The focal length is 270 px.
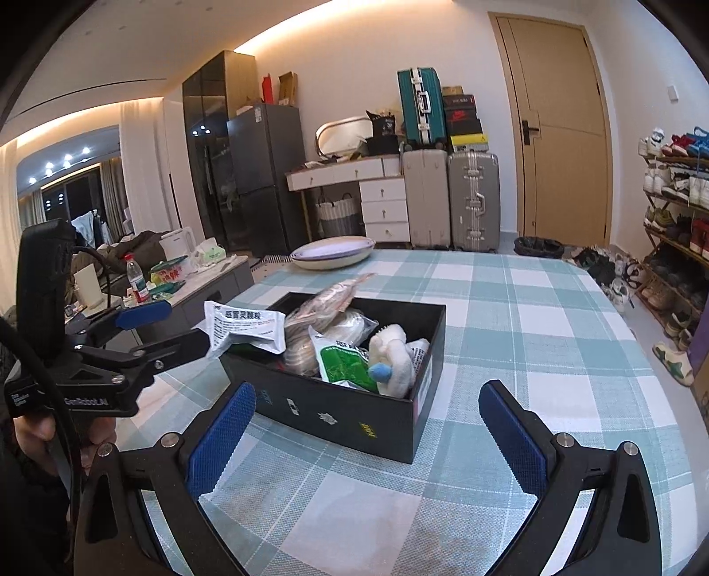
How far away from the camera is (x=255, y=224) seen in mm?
2337

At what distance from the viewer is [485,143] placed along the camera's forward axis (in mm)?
1488

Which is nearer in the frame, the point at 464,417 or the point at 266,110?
the point at 464,417

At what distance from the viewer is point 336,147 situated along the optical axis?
215.1 centimetres

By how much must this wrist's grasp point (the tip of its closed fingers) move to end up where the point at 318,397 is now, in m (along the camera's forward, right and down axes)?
(0.048, -0.035, 0.025)

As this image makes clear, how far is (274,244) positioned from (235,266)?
137.2 cm

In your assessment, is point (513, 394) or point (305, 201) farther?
point (305, 201)

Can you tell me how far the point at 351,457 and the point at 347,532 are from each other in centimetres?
6.4

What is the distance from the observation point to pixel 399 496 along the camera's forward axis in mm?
157

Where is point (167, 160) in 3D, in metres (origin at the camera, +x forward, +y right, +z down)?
(2.324, -2.492, -1.823)

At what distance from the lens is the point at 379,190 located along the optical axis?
1.852 m

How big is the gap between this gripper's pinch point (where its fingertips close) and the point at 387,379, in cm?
5.8

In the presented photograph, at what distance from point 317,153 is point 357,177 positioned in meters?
0.790

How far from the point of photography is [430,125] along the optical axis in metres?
1.512

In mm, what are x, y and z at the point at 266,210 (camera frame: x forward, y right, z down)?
(2211, -902, -861)

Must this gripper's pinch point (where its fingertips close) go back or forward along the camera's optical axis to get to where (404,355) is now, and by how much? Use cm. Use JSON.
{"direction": "forward", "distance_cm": 6.1}

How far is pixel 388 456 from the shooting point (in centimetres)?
18.3

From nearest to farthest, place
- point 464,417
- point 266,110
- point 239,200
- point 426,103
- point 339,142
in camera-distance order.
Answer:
point 464,417 → point 426,103 → point 266,110 → point 339,142 → point 239,200

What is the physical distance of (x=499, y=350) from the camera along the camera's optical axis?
0.281 meters

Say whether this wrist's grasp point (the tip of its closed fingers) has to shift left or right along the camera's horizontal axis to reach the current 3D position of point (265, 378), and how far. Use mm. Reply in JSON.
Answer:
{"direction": "left", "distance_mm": 80}

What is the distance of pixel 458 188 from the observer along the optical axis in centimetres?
162.3

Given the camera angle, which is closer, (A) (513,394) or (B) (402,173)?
(A) (513,394)

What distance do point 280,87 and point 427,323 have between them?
2.960 m

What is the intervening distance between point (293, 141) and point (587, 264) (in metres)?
2.620

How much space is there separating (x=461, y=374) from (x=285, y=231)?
227.2cm

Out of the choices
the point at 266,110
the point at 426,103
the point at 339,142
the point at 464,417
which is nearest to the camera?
the point at 464,417

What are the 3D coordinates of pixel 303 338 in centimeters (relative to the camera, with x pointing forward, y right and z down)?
(24.2, -5.9, 2.8)
